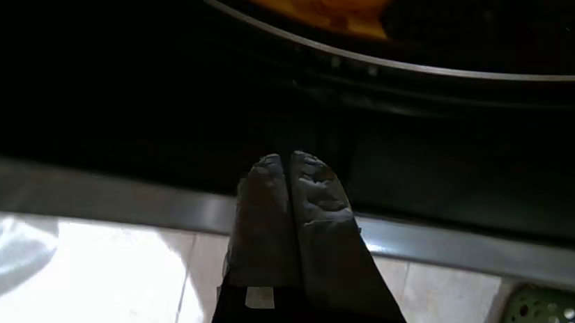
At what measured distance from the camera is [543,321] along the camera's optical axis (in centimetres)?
68.9

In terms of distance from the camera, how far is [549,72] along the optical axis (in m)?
0.286

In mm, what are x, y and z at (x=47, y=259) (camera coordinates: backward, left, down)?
(-559, 313, 127)

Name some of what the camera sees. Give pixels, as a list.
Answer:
- washing machine (428, 141)

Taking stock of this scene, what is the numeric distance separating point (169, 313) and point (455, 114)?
47.4cm

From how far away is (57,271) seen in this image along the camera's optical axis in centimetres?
56.3

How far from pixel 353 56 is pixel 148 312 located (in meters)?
0.471

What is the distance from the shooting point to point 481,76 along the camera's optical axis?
29.0 centimetres

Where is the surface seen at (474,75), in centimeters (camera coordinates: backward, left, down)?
(-29.0, -11.4, -5.3)

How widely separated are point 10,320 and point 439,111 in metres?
0.571

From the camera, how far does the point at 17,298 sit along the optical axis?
54.9 centimetres

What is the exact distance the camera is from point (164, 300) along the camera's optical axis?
1.977ft

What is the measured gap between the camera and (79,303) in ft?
1.873

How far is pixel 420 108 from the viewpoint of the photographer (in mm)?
298
